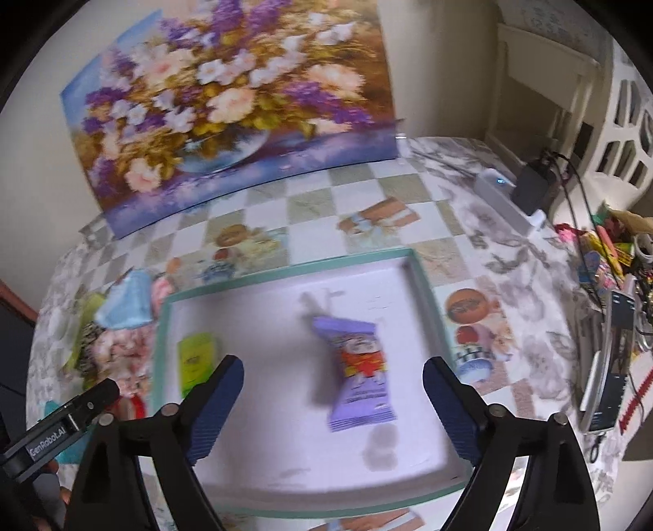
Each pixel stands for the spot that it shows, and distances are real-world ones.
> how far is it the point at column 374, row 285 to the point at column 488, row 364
0.144 m
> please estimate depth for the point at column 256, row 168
0.356 m
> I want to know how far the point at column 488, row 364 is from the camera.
0.202 m
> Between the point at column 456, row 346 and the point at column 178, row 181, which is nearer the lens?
the point at column 456, row 346
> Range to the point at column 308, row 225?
0.313 m
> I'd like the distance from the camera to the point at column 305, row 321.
0.249 m
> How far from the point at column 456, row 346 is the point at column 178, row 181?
0.470 m
